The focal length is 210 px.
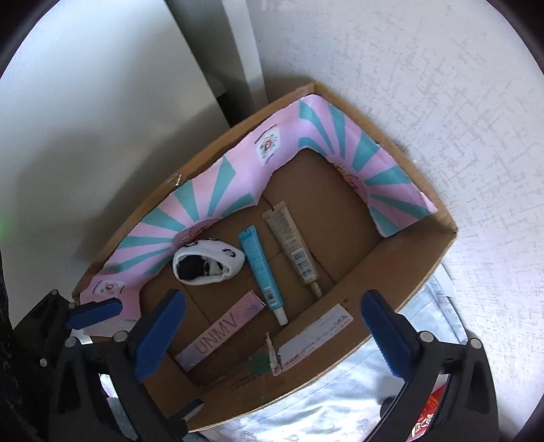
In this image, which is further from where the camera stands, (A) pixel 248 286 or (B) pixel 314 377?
(A) pixel 248 286

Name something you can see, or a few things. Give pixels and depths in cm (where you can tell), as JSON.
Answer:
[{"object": "open cardboard box", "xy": [374, 272]}, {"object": "white textured wall", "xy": [442, 101]}, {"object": "lilac UNMV carton", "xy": [221, 332], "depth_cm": 21.7}, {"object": "beige tube", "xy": [292, 250], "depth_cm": 22.6}, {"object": "rolled white-and-black sock", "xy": [207, 261]}, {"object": "red packet", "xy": [432, 408]}]

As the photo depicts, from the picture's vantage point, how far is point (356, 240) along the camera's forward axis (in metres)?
0.224

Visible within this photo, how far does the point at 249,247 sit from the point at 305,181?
0.331 ft

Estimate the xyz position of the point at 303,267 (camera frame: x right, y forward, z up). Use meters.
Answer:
(0.036, 0.221, -0.045)

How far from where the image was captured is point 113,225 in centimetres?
20.3

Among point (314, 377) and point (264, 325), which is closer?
point (314, 377)

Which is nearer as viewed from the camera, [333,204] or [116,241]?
[116,241]

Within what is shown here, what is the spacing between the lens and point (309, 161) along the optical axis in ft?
0.803

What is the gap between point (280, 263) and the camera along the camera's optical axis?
23.2 centimetres

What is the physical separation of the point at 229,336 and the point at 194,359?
64 mm

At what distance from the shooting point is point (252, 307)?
218mm

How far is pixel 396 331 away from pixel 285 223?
0.174 m

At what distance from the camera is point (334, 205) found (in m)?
0.236

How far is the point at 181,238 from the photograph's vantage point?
8.16 inches

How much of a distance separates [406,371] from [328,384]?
19.1 cm

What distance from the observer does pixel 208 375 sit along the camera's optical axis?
8.06 inches

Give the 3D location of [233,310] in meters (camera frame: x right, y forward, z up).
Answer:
(-0.041, 0.220, -0.095)
